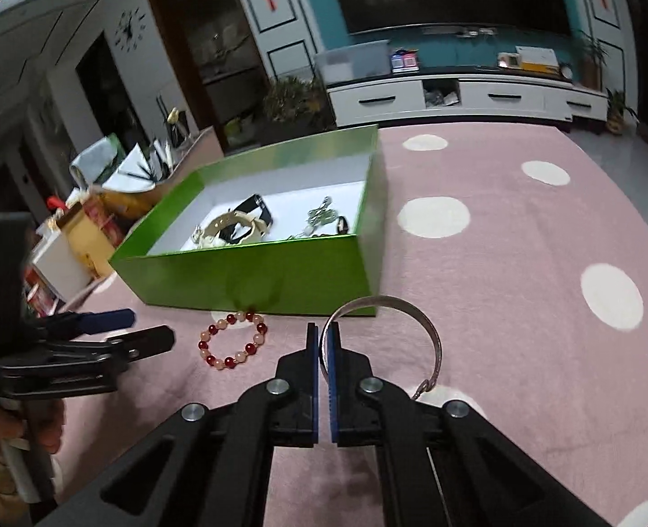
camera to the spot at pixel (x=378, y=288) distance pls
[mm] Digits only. 202
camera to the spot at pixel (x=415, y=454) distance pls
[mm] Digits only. 51
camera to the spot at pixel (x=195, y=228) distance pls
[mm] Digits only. 375
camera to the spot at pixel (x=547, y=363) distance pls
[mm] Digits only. 124
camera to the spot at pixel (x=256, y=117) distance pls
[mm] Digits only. 3334
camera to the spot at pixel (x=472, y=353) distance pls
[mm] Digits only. 151
